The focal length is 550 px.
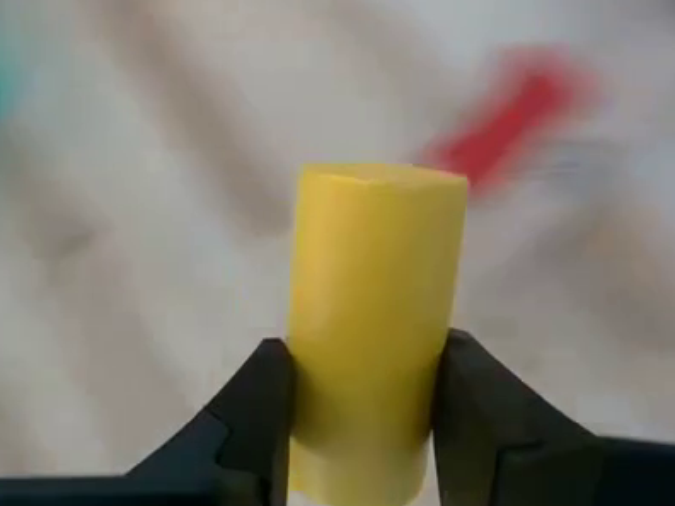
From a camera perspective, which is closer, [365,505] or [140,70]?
[365,505]

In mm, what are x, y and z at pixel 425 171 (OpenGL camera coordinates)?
(15, 15, -103)

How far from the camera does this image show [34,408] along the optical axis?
0.38 metres

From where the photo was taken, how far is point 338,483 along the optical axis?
0.320 ft

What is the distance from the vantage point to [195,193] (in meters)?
0.31

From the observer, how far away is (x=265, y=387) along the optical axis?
82 millimetres

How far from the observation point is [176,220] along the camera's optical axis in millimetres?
320

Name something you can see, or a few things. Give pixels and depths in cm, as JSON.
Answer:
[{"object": "yellow cylinder block", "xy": [375, 266], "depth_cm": 8.9}]

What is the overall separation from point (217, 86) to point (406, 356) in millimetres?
251

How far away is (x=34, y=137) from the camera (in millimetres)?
365

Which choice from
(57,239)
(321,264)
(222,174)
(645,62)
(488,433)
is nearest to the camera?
(488,433)

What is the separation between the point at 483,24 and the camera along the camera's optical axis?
250mm

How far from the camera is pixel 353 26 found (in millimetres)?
273

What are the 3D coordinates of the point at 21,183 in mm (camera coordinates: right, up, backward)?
(-224, 50, -373)

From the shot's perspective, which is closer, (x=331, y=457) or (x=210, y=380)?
(x=331, y=457)

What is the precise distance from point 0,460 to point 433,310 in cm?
43.8

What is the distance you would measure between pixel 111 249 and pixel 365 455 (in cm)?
29.0

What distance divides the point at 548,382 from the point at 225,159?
0.640 ft
